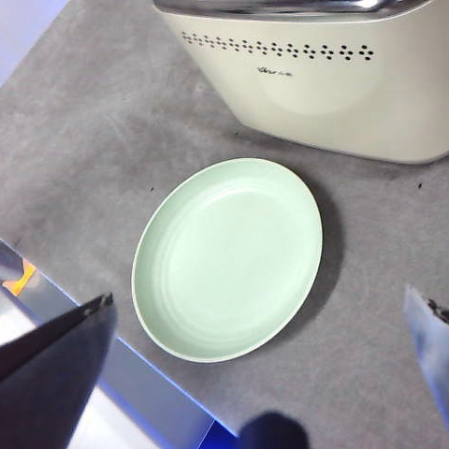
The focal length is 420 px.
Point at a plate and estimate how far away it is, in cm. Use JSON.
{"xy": [227, 257], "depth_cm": 40.3}
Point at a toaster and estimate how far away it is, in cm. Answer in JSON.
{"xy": [385, 79], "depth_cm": 27.4}
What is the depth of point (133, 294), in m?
0.405
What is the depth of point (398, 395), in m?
0.302
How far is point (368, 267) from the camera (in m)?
0.348
